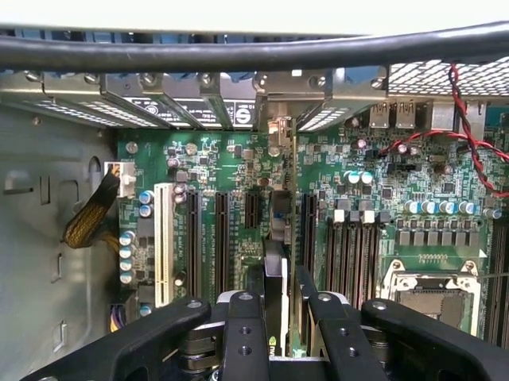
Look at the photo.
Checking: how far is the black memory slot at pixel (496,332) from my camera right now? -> 9.3 inches
